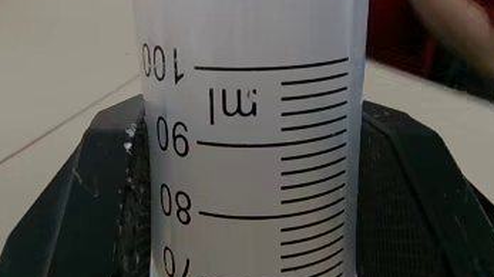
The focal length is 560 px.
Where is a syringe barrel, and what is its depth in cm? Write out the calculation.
Position in the image: (249, 152)
Opposite edges: (145, 121), (360, 121)
Span in pixels = 360 − 145 = 215 px
Physical span ≈ 3.1 cm
Distance from the camera = focal length × physical span / span in pixels = 560 × 3.1 / 215 = 8.1 cm
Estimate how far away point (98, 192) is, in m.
0.069
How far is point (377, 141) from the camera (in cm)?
8.0
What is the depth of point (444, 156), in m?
0.074
